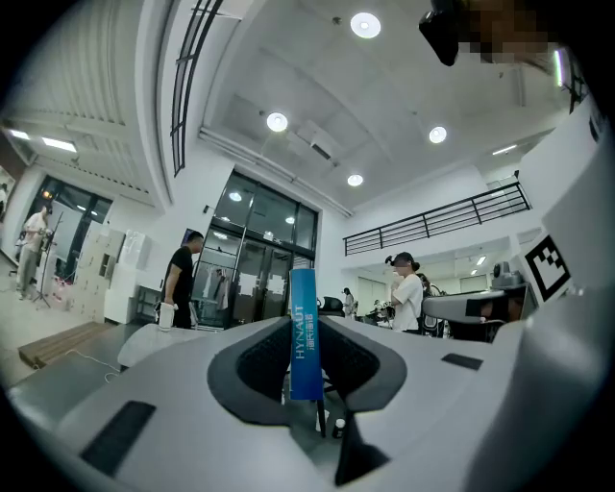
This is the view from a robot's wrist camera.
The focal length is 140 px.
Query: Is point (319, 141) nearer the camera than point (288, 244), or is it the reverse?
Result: point (319, 141)
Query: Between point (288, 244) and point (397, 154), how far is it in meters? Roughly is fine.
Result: 4.7m
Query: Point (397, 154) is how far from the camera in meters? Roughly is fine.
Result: 3.8m
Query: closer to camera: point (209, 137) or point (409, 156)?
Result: point (209, 137)
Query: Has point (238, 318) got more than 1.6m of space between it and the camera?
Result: yes
